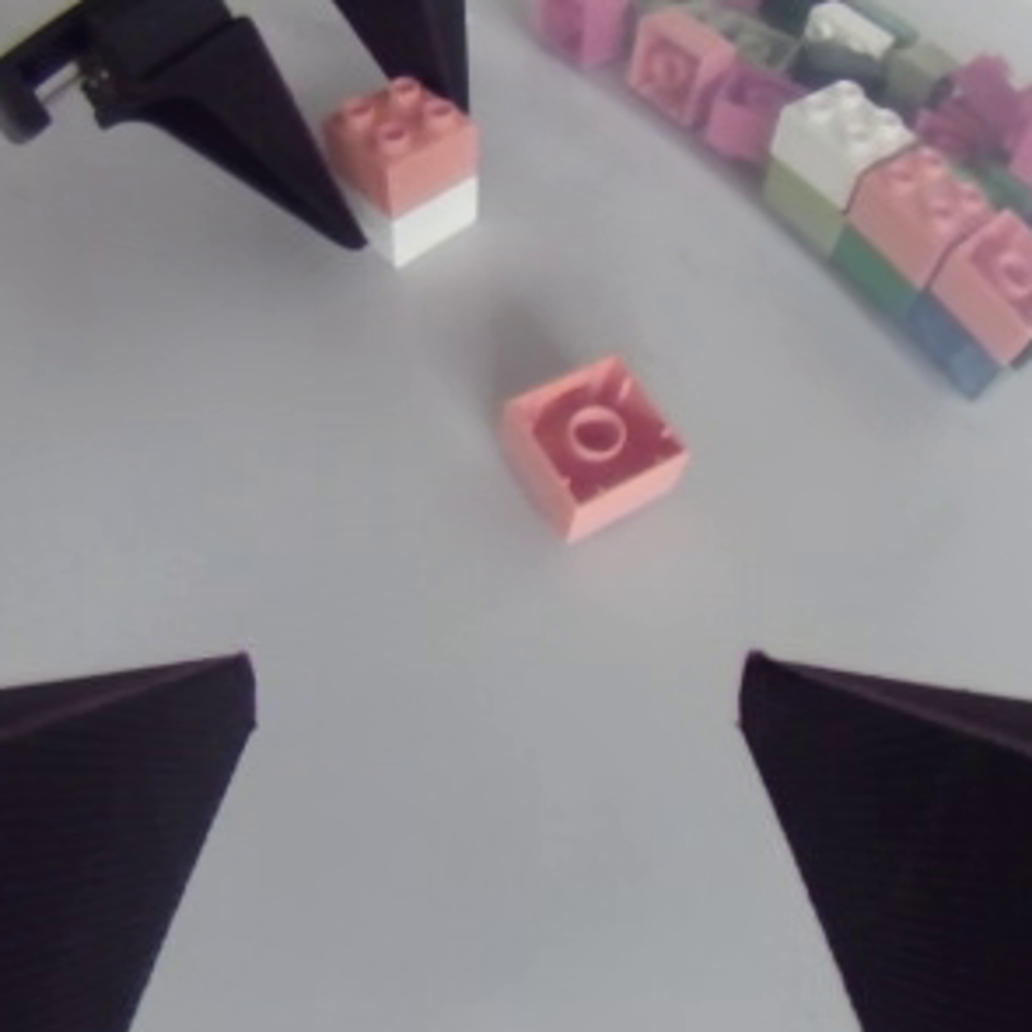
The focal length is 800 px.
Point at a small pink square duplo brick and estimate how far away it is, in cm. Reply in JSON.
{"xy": [596, 456], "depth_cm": 17.8}
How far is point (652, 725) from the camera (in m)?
0.170
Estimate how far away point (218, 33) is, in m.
0.155
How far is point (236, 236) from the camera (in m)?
0.233
